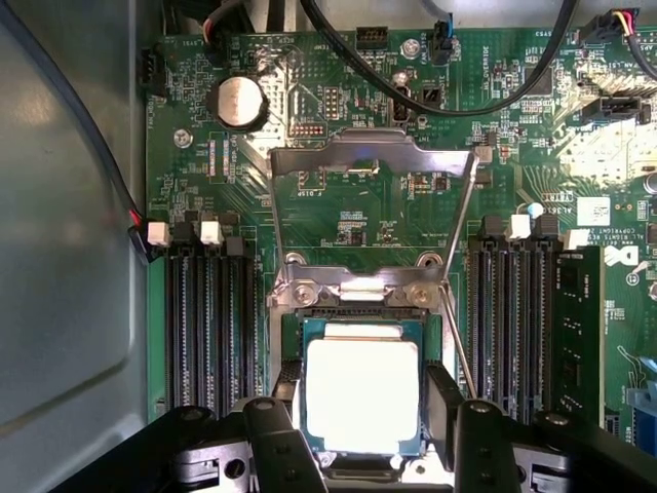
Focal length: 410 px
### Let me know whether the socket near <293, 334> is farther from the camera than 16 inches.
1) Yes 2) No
2) No

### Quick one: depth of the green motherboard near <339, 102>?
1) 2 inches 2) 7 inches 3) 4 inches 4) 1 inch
2) 7 inches

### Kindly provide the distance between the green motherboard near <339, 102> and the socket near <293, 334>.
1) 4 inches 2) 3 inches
1) 4 inches

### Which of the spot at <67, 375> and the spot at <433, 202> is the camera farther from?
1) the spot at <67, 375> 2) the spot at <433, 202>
2) the spot at <433, 202>

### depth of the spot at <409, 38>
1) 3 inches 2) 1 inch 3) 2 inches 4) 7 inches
4) 7 inches

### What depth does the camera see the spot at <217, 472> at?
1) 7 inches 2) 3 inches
2) 3 inches

